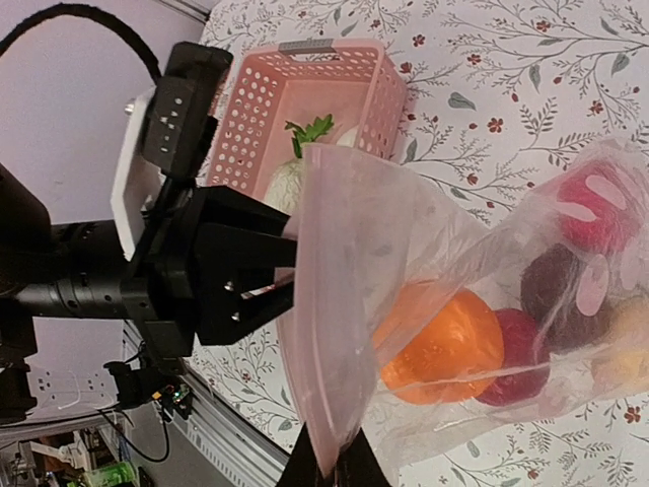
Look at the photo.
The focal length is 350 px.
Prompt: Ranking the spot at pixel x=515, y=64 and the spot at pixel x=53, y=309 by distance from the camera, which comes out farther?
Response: the spot at pixel x=515, y=64

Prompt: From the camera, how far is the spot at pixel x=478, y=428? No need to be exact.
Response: 0.27 metres

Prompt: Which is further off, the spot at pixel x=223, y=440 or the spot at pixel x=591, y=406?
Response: the spot at pixel x=223, y=440

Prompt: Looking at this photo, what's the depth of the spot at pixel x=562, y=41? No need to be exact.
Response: 0.25 metres

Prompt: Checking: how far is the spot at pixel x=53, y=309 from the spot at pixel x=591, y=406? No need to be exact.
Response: 0.42 metres

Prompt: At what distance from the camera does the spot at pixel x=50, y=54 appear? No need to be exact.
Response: 0.43 metres

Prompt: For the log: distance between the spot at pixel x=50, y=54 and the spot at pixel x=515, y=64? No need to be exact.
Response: 0.74 metres

